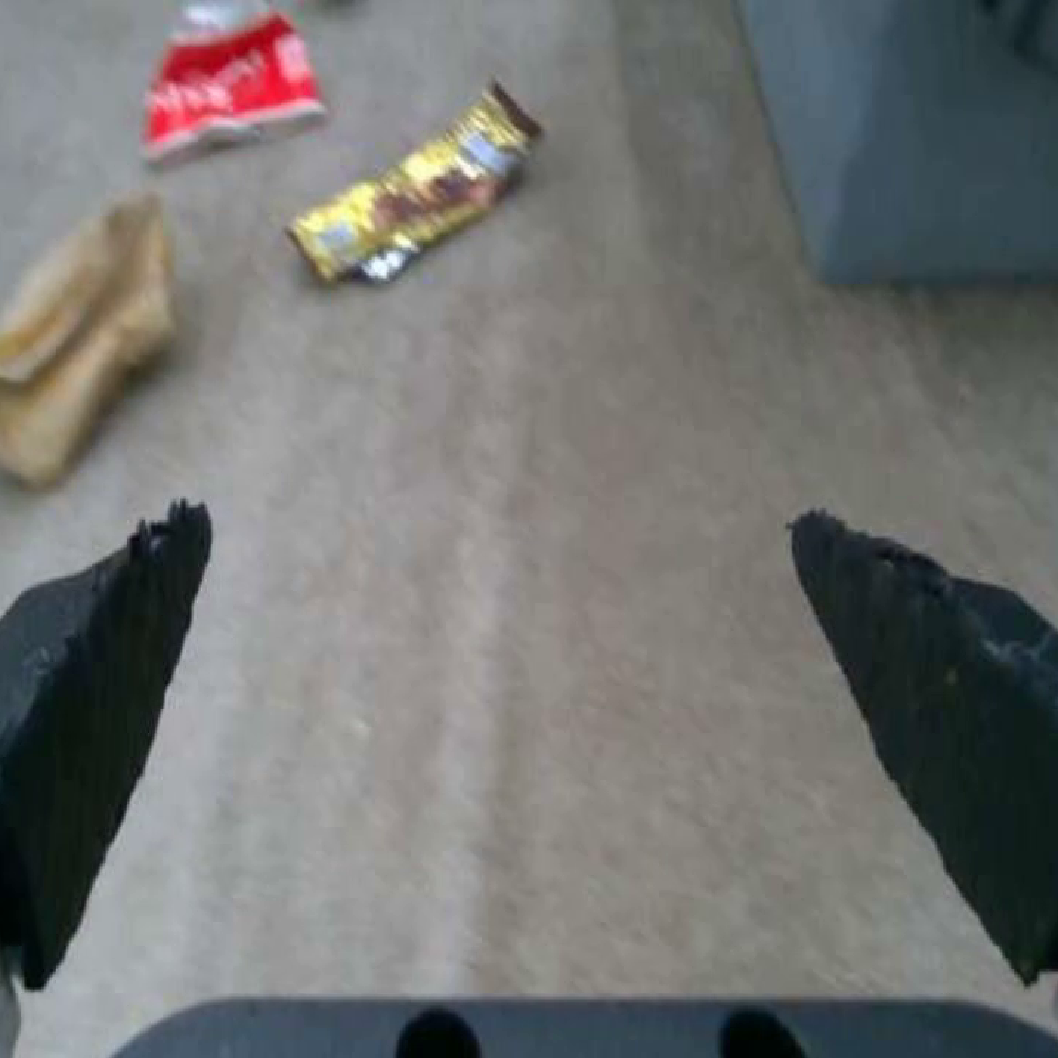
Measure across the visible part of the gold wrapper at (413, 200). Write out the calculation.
Actual span: about 20.0 cm
Endpoints: (313, 268), (532, 120)
Span in pixels = sqrt((532 - 313)^2 + (268 - 120)^2) = 264 px
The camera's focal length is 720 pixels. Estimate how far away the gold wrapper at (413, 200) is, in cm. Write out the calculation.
Depth = focal length * actual span / span in pixels = 720 * 20.0 / 264 = 54.5 cm
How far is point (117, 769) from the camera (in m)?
0.086
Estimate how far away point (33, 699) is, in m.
0.071
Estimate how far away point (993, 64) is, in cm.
37.5
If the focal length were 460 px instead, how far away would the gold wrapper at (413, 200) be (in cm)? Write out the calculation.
Depth = focal length * actual span / span in pixels = 460 * 20.0 / 264 = 34.8 cm
